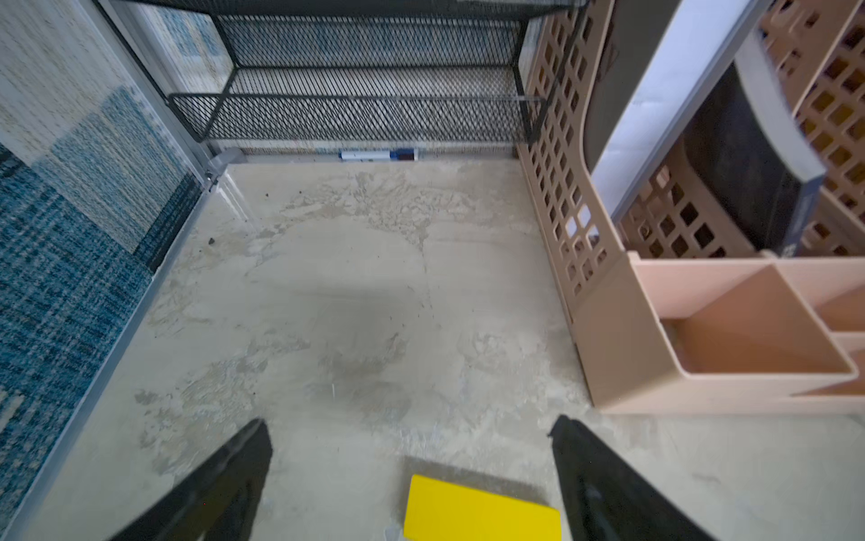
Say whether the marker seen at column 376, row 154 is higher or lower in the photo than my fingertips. higher
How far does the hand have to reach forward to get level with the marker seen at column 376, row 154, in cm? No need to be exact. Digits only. 37
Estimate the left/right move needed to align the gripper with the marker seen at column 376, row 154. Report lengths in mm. left by 63
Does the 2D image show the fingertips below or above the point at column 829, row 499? above
